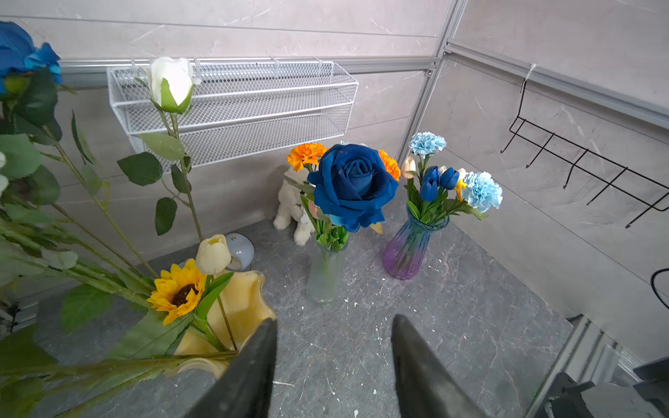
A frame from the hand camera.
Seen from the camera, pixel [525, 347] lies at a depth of 58.3 cm.
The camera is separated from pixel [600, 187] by 58.3 cm.
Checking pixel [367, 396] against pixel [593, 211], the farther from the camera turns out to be pixel [593, 211].
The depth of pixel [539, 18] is 58.0 cm.
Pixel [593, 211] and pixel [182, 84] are 93.0 cm apart.
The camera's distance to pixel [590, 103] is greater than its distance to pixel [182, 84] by 27.1 cm.
